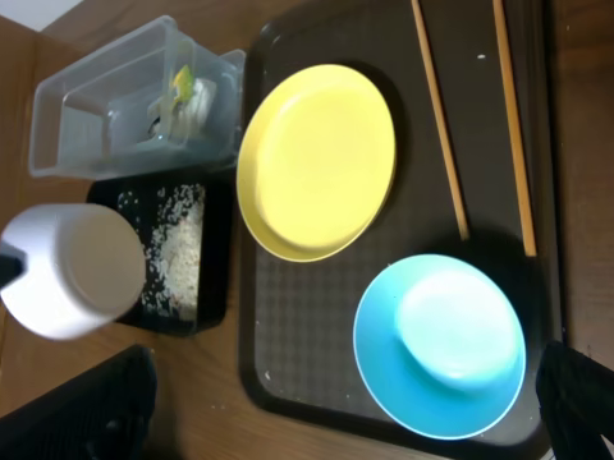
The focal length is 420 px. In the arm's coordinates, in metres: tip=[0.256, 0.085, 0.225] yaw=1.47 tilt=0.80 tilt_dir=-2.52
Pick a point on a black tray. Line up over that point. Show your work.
Black tray: at (303, 383)
Where the gripper would land: (519, 322)
Gap right in the image ≈ -0.201 m
Gap up in the image ≈ -0.070 m
Image right, in the arm's axes = (cos(yaw), sin(yaw)) = (cos(1.47), sin(1.47)) = (0.101, 0.995)
Image up, in the arm's axes = (-sin(yaw), cos(yaw)) = (-0.995, 0.101)
Move = gap right × image right + gap up × image up = -0.201 × (0.101, 0.995) + (-0.070) × (-0.995, 0.101) = (0.049, -0.207) m
Goal = tip + move = (0.256, 0.085) + (0.049, -0.207) = (0.305, -0.122) m
Length of the move = √(0.049² + (-0.207)²) = 0.213 m
Lined up already (within 0.02 m)? 0.213 ≥ 0.02, so no
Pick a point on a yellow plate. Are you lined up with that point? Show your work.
Yellow plate: at (317, 153)
Where the gripper would land: (519, 322)
Gap right in the image ≈ -0.182 m
Gap up in the image ≈ 0.148 m
Image right, in the arm's axes = (cos(yaw), sin(yaw)) = (cos(1.47), sin(1.47)) = (0.101, 0.995)
Image up, in the arm's axes = (-sin(yaw), cos(yaw)) = (-0.995, 0.101)
Move = gap right × image right + gap up × image up = -0.182 × (0.101, 0.995) + 0.148 × (-0.995, 0.101) = (-0.166, -0.166) m
Goal = tip + move = (0.256, 0.085) + (-0.166, -0.166) = (0.090, -0.081) m
Length of the move = √((-0.166)² + (-0.166)²) = 0.235 m
Lined up (within 0.02 m)? 0.235 ≥ 0.02, so no
